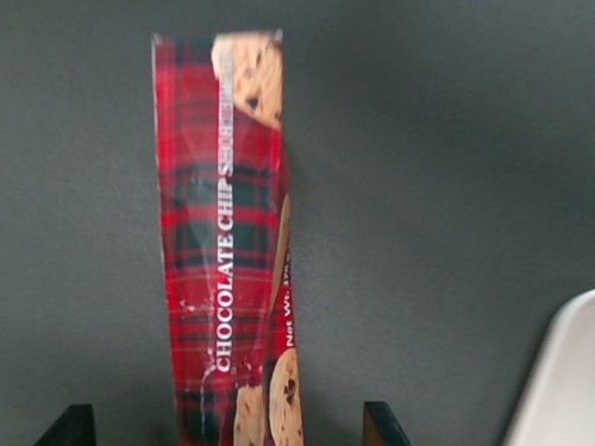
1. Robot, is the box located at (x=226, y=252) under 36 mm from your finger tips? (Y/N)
N.
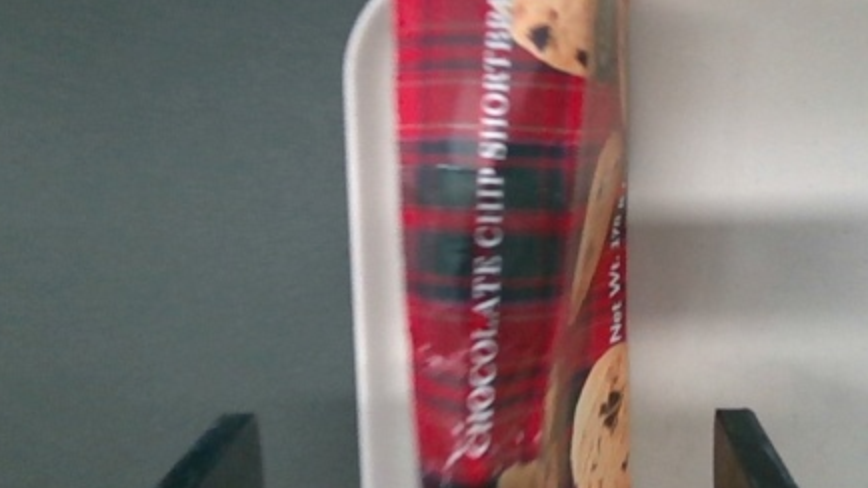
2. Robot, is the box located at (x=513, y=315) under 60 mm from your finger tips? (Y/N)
Y.
